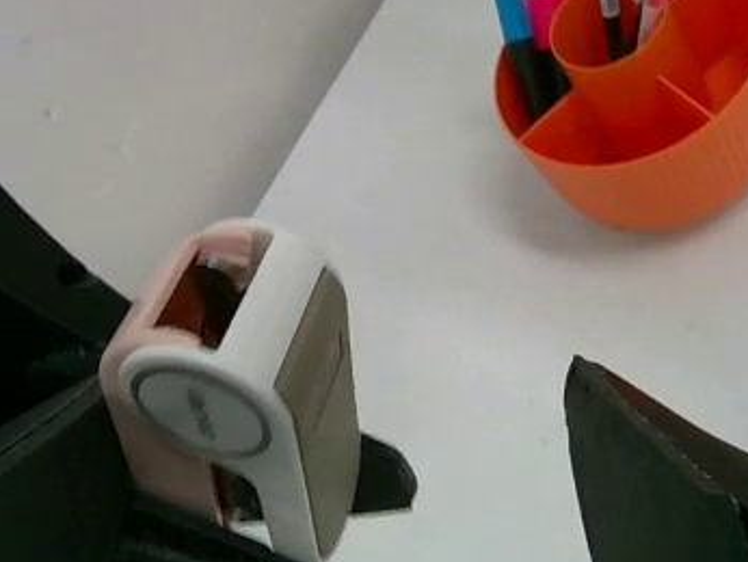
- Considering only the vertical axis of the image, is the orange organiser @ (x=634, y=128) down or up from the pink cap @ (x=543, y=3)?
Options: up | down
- down
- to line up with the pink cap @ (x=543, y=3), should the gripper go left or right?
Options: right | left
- right
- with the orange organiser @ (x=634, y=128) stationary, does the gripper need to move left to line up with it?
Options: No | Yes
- No
